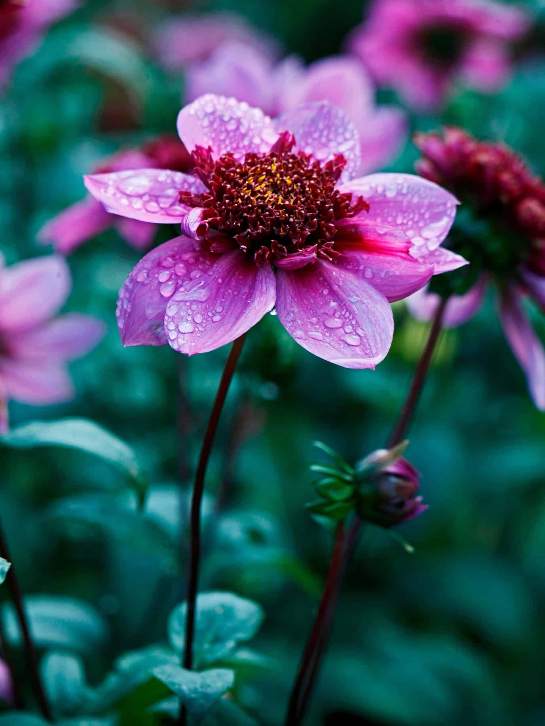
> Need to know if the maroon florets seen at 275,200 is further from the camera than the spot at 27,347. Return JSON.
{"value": false}
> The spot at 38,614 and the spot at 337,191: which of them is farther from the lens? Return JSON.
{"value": "spot at 38,614"}
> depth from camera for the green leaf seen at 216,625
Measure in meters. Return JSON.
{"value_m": 0.265}
